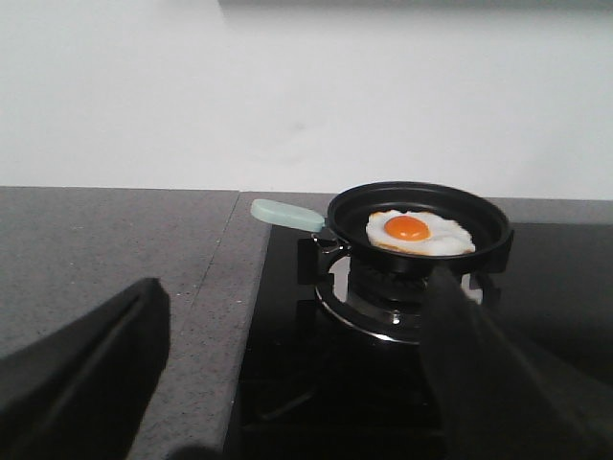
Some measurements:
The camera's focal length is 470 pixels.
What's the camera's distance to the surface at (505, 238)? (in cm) 41.1
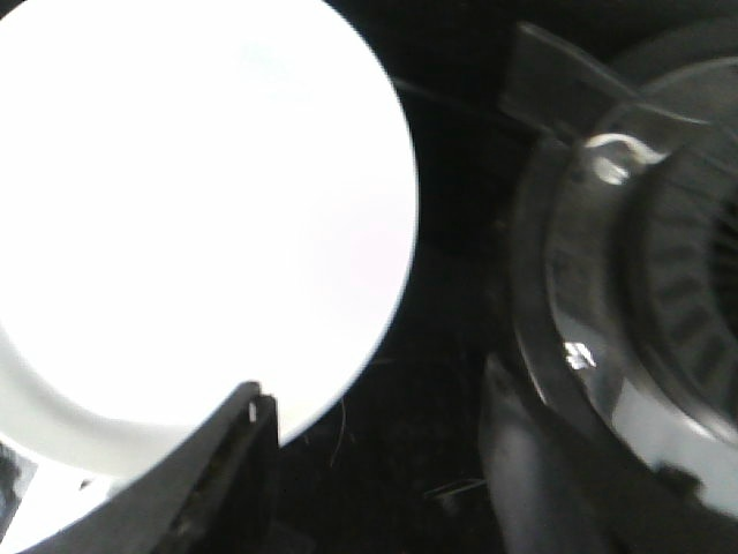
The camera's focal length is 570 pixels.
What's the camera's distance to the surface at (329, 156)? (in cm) 20.7
